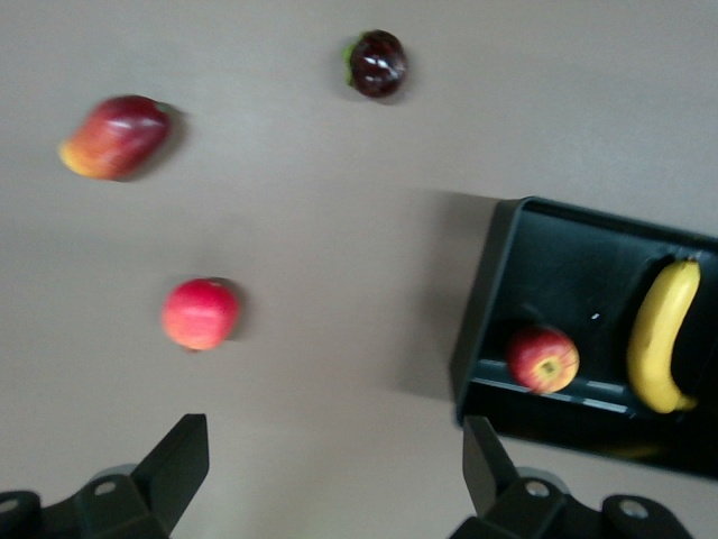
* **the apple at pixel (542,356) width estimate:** 3 inches.
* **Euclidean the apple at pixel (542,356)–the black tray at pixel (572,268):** 5 inches.
